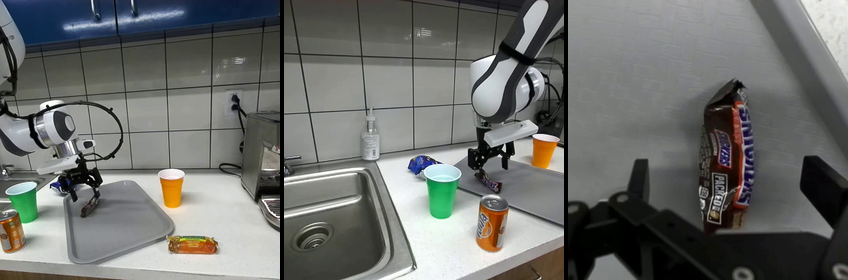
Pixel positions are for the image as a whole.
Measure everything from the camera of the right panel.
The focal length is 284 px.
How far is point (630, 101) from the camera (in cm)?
20.9
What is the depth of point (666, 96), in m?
0.202
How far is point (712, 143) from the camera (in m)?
0.188
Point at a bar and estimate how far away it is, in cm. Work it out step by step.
Location: (725, 167)
Edge pixels: (698, 156), (754, 156)
Apparent size = 754 - 698 = 56 px
True size: about 3.8 cm
Distance from the camera = focal length * true size / apparent size = 284 * 3.8 / 56 = 19.3 cm
